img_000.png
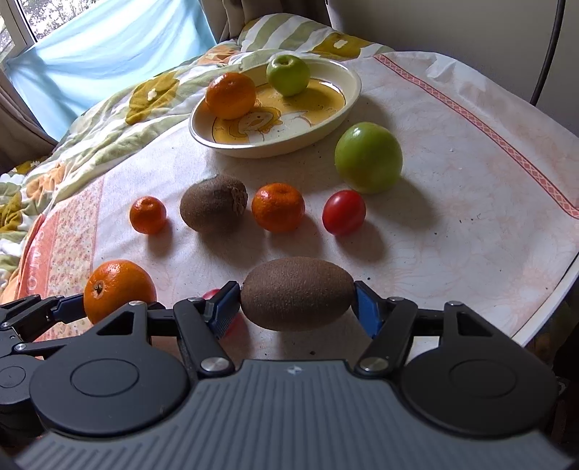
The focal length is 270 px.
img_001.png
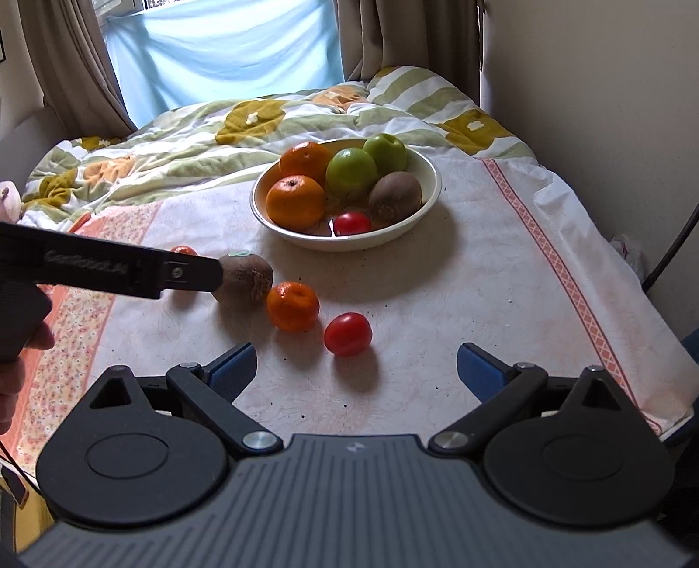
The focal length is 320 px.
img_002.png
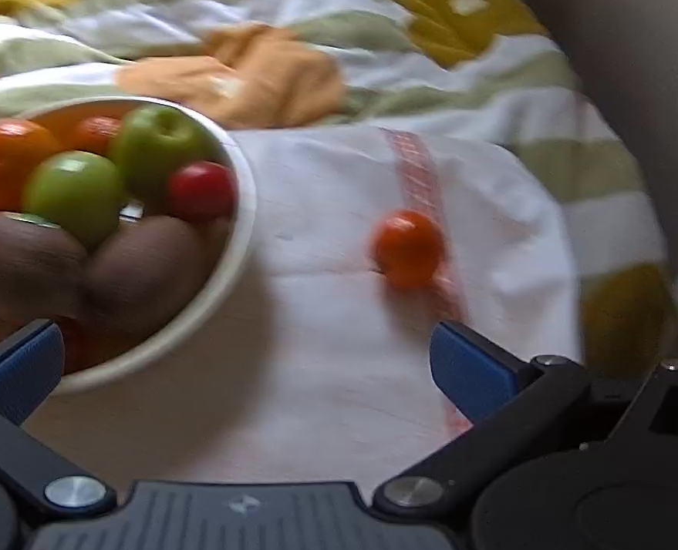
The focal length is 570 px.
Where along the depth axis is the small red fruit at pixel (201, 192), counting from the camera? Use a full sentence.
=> The estimated depth of the small red fruit at pixel (201, 192) from the camera is 27.0 cm.
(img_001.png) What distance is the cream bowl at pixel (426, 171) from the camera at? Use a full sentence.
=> Along the camera's viewing axis, the cream bowl at pixel (426, 171) is 34.5 cm out.
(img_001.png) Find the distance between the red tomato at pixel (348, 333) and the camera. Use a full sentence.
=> The red tomato at pixel (348, 333) appears at a camera distance of 21.8 cm.
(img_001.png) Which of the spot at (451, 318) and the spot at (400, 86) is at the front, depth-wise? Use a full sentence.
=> Measured from the camera, the closer of the spot at (451, 318) and the spot at (400, 86) is the spot at (451, 318).
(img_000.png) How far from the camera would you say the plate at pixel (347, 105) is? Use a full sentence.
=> Seen from the camera, the plate at pixel (347, 105) lies at a depth of 23.5 cm.
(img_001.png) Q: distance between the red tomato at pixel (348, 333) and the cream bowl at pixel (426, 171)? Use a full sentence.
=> The estimated distance from the cream bowl at pixel (426, 171) to the red tomato at pixel (348, 333) is 21.5 cm.
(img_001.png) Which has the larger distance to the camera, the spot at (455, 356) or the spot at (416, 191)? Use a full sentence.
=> Out of the spot at (455, 356) and the spot at (416, 191), the one further from the camera is the spot at (416, 191).
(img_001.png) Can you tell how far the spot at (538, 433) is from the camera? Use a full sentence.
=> From the lens, the spot at (538, 433) is about 5.3 cm away.
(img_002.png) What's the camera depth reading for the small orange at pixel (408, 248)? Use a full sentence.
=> The z-distance from the camera to the small orange at pixel (408, 248) is 28.0 cm.
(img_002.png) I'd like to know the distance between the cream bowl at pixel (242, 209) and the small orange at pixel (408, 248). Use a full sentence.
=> Between the cream bowl at pixel (242, 209) and the small orange at pixel (408, 248), the distance is 8.3 cm.
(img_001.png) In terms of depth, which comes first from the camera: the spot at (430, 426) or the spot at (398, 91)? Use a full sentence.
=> For the spot at (430, 426) versus the spot at (398, 91), closer to the camera is the spot at (430, 426).
